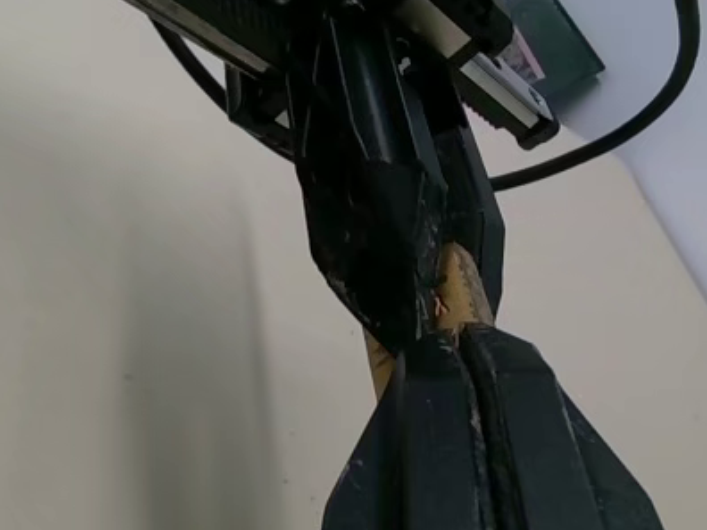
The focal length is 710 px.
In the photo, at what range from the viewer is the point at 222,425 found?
0.866ft

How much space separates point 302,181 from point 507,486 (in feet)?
0.261

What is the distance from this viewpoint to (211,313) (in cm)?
29.7

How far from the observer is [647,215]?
2.567 feet

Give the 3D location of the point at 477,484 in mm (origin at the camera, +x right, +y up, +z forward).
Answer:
(12, -20, 64)

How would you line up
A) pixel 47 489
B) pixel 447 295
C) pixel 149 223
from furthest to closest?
pixel 149 223 > pixel 47 489 > pixel 447 295

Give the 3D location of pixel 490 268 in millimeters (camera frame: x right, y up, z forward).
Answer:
(25, -1, 129)

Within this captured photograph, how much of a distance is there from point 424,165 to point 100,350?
0.178 meters

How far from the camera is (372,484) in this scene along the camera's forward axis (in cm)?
6.8

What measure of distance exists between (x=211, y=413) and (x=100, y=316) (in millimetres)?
55

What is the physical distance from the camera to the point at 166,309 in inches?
11.23

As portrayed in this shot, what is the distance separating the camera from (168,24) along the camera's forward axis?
0.430 feet

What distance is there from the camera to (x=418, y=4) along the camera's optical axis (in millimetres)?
139

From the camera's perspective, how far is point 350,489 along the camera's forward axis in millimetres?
69

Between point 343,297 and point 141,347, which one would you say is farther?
point 141,347

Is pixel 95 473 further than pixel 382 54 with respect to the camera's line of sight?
Yes

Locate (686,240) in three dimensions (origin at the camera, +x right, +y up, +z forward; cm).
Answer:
(37.4, 2.8, 77.3)

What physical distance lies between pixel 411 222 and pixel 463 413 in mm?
49

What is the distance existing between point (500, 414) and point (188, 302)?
0.239 metres

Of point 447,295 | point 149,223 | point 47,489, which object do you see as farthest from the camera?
point 149,223

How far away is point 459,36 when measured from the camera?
145mm

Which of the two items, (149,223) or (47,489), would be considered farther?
(149,223)

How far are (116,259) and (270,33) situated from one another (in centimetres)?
17.2
